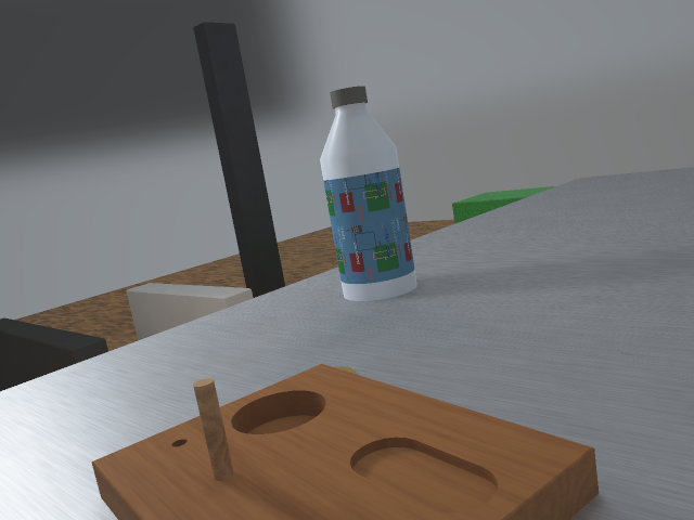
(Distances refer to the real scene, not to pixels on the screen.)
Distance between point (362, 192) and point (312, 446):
28 cm
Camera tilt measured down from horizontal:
10 deg
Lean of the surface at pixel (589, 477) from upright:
0 deg
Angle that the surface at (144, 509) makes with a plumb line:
89 deg
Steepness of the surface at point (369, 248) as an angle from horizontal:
90 deg
